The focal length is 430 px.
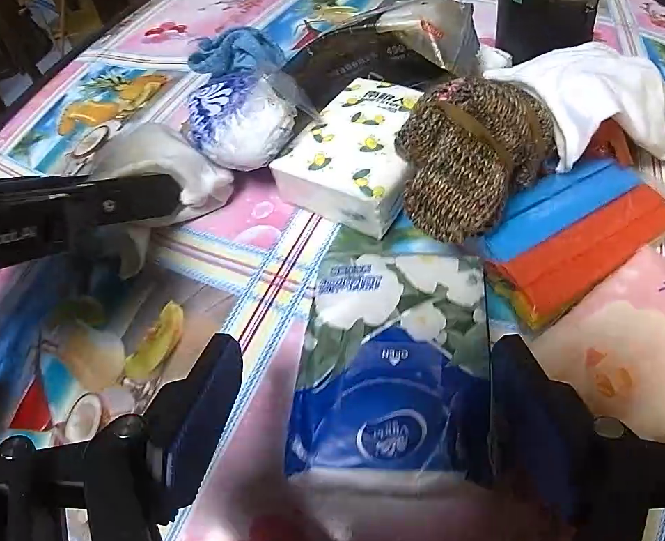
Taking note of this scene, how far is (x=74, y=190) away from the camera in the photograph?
12.6cm

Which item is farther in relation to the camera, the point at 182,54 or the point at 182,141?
the point at 182,54

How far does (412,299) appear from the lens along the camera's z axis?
0.414 feet

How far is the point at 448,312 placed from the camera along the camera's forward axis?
0.122 metres

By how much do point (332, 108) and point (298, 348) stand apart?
0.107m

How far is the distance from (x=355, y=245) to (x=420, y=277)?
49 mm

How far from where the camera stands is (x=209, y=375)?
0.318 feet

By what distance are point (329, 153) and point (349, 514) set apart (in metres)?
0.134

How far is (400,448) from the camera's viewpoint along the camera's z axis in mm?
105

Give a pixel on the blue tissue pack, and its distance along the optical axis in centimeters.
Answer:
(393, 371), 11.6 centimeters

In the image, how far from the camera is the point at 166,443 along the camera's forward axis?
2.93 inches

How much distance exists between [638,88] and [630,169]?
0.038 meters

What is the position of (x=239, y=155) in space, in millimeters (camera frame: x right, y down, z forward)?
(-40, -48, 174)

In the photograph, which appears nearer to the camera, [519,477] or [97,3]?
[519,477]

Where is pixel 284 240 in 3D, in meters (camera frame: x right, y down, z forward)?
(-0.021, -0.013, 0.182)

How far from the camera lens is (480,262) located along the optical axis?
5.10 inches

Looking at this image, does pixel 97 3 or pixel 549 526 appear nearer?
pixel 549 526

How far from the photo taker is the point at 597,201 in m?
0.140
